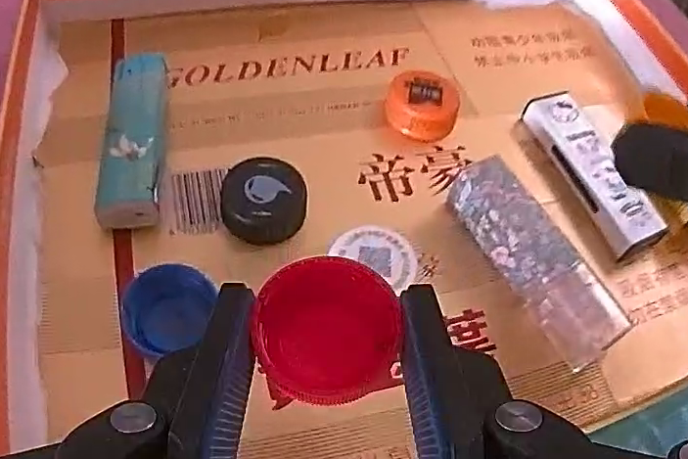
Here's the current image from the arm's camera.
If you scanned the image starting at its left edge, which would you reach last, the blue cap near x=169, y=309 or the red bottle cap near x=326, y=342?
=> The red bottle cap
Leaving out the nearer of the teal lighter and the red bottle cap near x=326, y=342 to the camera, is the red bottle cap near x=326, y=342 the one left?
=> No
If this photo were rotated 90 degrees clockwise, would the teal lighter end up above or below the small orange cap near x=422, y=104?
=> Above
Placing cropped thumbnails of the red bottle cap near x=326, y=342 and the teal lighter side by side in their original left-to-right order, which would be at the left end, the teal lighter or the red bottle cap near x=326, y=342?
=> The teal lighter
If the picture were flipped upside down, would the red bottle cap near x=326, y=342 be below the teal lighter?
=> No
